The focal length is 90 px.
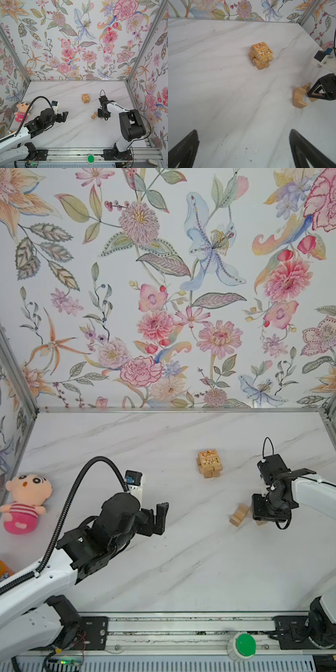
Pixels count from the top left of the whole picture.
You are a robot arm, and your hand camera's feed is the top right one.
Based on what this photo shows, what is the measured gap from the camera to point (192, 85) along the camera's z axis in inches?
10.27

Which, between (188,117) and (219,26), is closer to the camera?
(188,117)

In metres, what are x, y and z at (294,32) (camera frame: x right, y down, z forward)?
(0.262, -0.303, 0.606)

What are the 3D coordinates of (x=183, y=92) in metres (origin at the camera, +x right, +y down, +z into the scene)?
(-0.189, 0.023, 0.245)

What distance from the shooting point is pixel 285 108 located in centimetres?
32.1

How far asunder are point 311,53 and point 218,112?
548 millimetres

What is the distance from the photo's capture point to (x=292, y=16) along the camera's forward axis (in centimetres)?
68.3

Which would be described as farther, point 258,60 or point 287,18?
point 287,18

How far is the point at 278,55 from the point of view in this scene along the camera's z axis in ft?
1.47

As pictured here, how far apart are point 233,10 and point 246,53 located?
0.919 ft

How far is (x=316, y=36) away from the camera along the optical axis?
2.248ft

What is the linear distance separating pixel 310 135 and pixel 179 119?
366 millimetres

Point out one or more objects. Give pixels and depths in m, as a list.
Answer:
- table (184, 73): 0.271 m

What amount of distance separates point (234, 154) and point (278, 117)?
0.16 metres

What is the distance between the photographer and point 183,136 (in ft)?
0.67

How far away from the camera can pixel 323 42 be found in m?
0.66

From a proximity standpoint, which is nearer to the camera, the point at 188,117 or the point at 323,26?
the point at 188,117

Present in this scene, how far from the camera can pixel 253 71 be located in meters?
0.35
